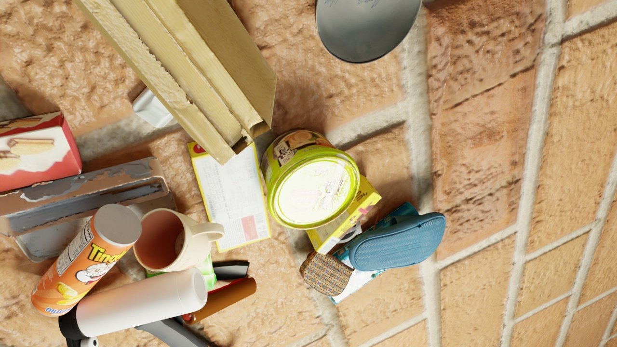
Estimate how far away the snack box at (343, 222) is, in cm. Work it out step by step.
Edge pixels: (372, 186), (313, 247)
Physical size ≈ 15.2 cm
Size in pixels = √((372 - 313)² + (247 - 186)²) = 85 px
Focal length ≈ 440 px
Depth = focal length · physical size / size in pixels = 440 · 15.2 / 85 = 78.7 cm
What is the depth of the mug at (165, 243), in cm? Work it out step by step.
Edge pixels: (140, 235), (224, 235)
Physical size ≈ 12.2 cm
Size in pixels = 224 - 140 = 84 px
Depth = focal length · physical size / size in pixels = 440 · 12.2 / 84 = 63.9 cm
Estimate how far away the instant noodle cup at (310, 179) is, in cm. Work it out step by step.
Edge pixels: (307, 129), (307, 229)
Physical size ≈ 15.5 cm
Size in pixels = 229 - 129 = 100 px
Depth = focal length · physical size / size in pixels = 440 · 15.5 / 100 = 68.2 cm
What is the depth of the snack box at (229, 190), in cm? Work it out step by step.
Edge pixels: (193, 141), (222, 252)
Physical size ≈ 17.8 cm
Size in pixels = √((222 - 193)² + (252 - 141)²) = 115 px
Depth = focal length · physical size / size in pixels = 440 · 17.8 / 115 = 68.1 cm
